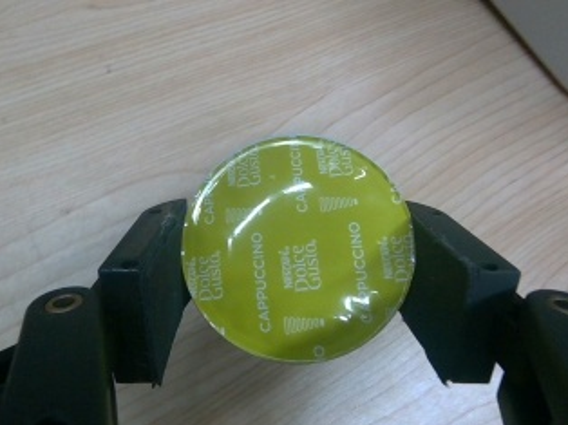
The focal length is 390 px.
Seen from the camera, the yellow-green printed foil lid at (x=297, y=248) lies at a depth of 7.8 centimeters.
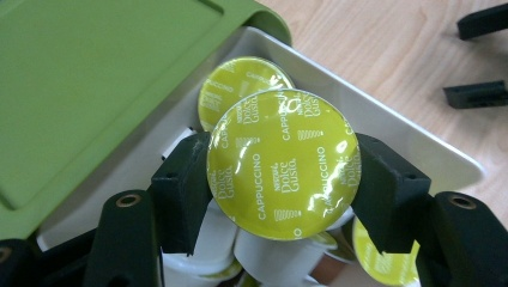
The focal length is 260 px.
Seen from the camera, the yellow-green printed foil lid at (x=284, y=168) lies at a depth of 7.6 centimeters.
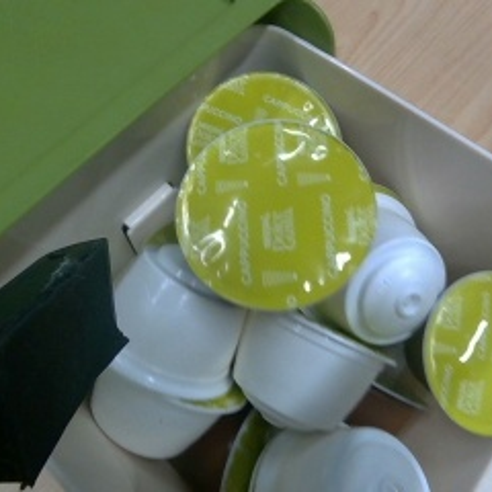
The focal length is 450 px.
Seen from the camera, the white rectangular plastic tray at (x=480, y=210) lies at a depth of 14.4 centimeters.
